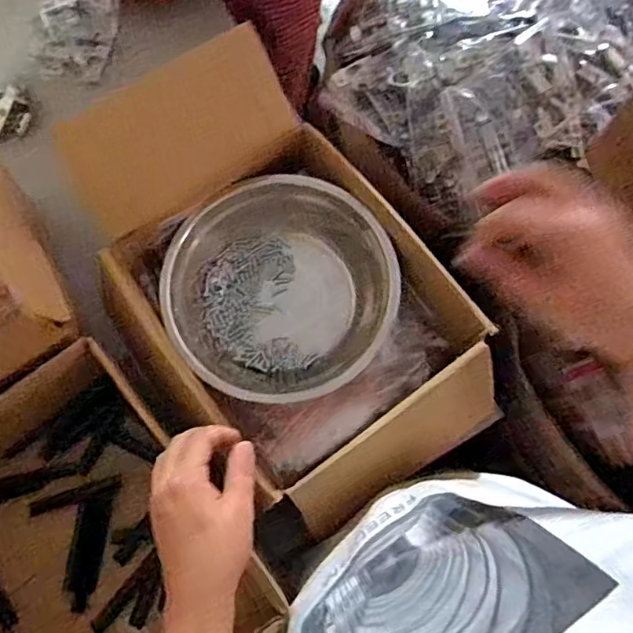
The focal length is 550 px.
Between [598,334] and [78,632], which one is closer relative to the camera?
[598,334]

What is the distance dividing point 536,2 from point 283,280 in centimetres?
45.0

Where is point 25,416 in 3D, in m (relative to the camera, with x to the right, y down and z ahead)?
(-0.324, 0.109, 0.596)

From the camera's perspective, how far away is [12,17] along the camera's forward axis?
817 millimetres

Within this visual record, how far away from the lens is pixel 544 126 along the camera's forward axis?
25.39 inches

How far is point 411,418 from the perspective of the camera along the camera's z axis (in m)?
0.62

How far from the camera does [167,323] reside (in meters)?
0.58

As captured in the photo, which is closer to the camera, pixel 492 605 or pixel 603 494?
pixel 492 605

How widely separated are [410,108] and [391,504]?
0.46 meters

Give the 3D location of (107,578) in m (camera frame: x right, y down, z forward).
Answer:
(-0.220, 0.271, 0.576)

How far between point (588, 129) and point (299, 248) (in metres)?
0.37

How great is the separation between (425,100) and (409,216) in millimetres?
146

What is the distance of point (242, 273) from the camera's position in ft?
2.14

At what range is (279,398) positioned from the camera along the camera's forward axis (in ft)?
1.86

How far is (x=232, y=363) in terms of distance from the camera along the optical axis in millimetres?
625

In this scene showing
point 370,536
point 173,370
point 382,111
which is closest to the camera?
point 370,536

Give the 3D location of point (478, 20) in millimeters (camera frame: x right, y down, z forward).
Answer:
(188, -351, 647)

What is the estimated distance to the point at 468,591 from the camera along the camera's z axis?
12.19 inches

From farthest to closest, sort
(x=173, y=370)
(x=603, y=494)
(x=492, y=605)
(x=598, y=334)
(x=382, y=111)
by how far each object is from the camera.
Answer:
1. (x=382, y=111)
2. (x=603, y=494)
3. (x=173, y=370)
4. (x=598, y=334)
5. (x=492, y=605)

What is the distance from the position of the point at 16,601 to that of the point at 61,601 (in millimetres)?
45

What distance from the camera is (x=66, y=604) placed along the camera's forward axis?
566 mm

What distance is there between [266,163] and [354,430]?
0.32 m

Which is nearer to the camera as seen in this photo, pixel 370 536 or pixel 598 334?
pixel 598 334
